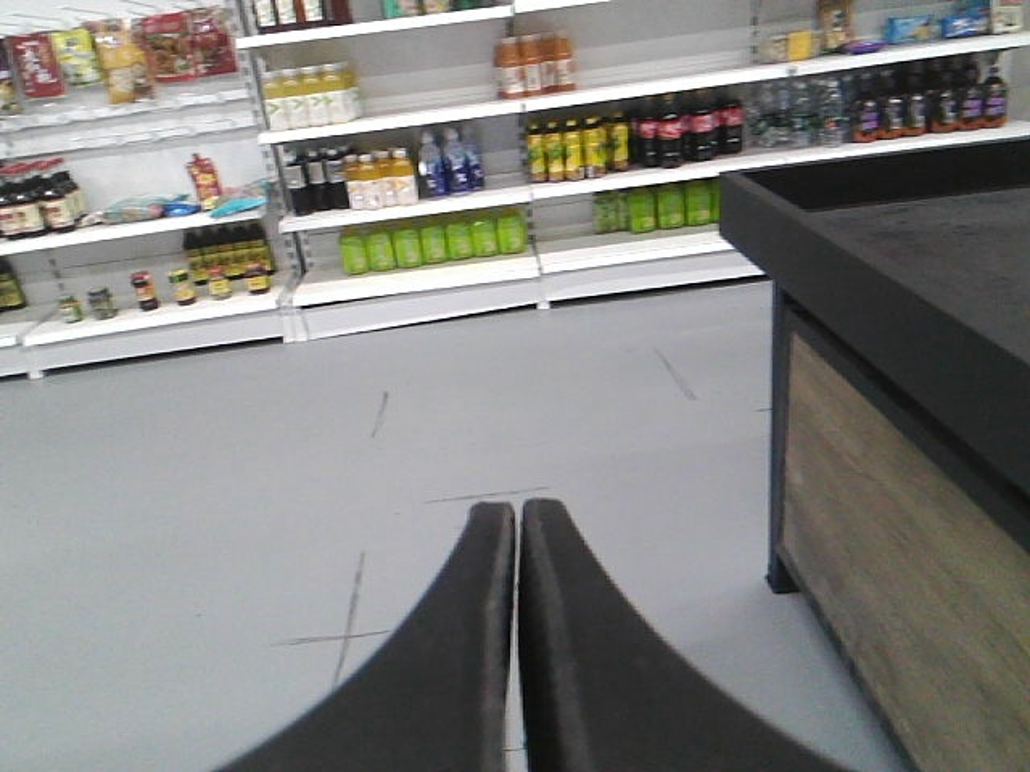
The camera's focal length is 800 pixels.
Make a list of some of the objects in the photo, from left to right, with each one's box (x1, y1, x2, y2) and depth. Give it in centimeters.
1. white store shelf: [0, 209, 264, 256]; 273.1 cm
2. red snack bag: [10, 32, 66, 98]; 277.1 cm
3. small jar: [58, 294, 84, 323]; 287.9 cm
4. small jar: [87, 288, 117, 320]; 283.2 cm
5. small jar: [130, 270, 159, 312]; 283.9 cm
6. red snack bag: [140, 11, 196, 82]; 277.7 cm
7. small jar: [169, 269, 196, 306]; 285.1 cm
8. red snack bag: [190, 6, 238, 77]; 281.0 cm
9. small jar: [208, 267, 233, 301]; 289.1 cm
10. small jar: [245, 262, 270, 294]; 289.5 cm
11. white store shelf: [280, 185, 531, 233]; 279.1 cm
12. white store shelf: [291, 254, 539, 307]; 293.1 cm
13. green bottle: [340, 232, 370, 275]; 295.1 cm
14. green bottle: [420, 220, 449, 265]; 295.9 cm
15. green bottle: [446, 217, 475, 261]; 296.1 cm
16. orange bottle: [496, 37, 526, 98]; 274.4 cm
17. orange bottle: [554, 32, 576, 92]; 277.3 cm
18. green bottle: [628, 188, 657, 233]; 298.1 cm
19. green bottle: [657, 183, 686, 230]; 297.4 cm

